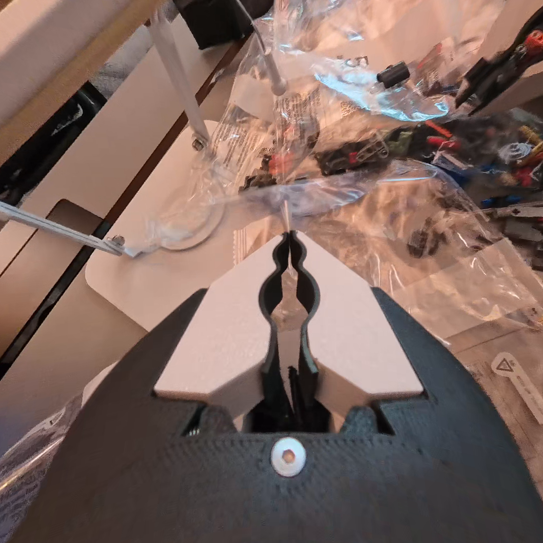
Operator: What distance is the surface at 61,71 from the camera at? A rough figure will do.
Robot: 13 cm
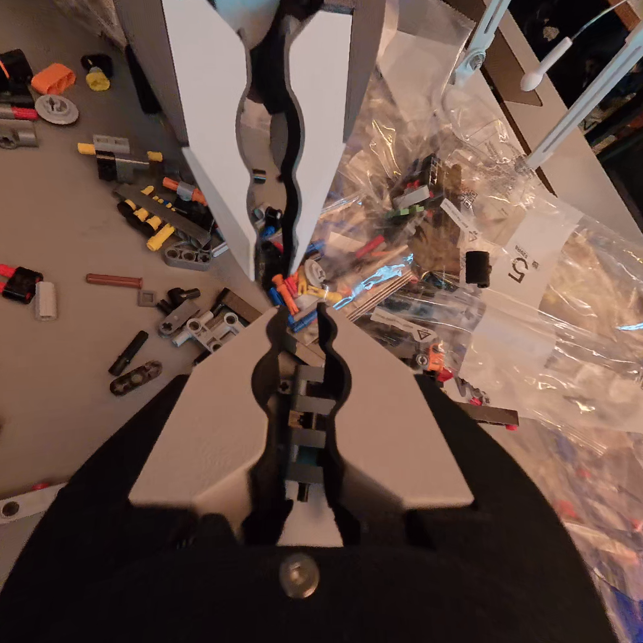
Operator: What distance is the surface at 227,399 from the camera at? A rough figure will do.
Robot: 8 cm
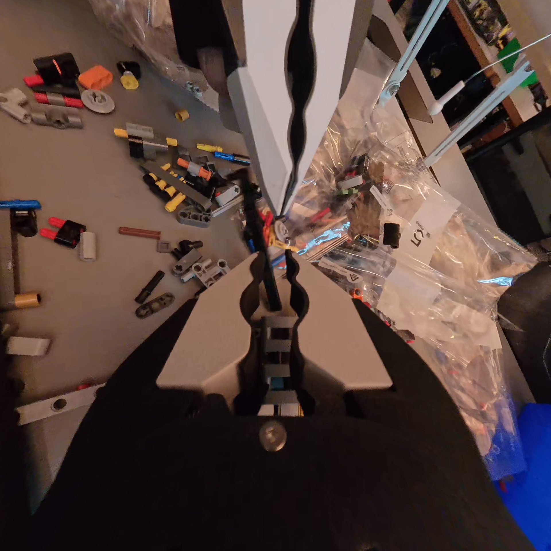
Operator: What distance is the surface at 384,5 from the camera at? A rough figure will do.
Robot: 52 cm
